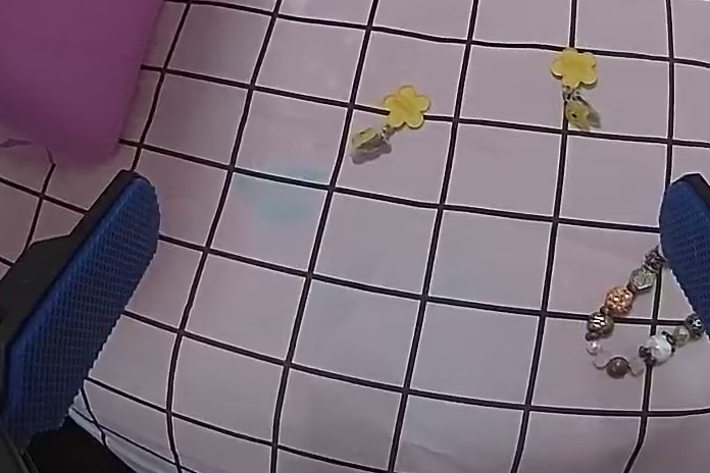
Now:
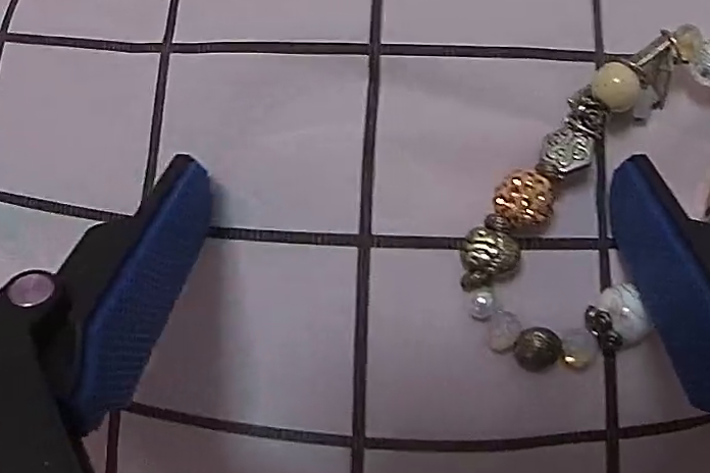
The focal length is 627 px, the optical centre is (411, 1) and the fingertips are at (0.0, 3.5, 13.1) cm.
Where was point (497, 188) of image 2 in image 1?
[607, 294]
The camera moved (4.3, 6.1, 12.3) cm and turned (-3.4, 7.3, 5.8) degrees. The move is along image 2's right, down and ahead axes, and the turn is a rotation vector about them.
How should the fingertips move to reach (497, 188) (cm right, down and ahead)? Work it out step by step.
Same point in image 1: (607, 294)
Lens distortion: too large to triangulate
Depth by eye ≈ 11.1 cm
Right of the camera = (x - centre x) × depth / focal length = (497 - 411) × 11.1 / 627 = 1.5 cm
Down from the camera = (y - centre y) × depth / focal length = (188 - 1) × 11.1 / 627 = 3.3 cm
Offset = (right, down, depth) - fingertips = (1.5, 3.3, 11.1) - (0.0, 3.5, 13.1) = (1.5, -0.2, -2.0) cm
Between the fingers? yes
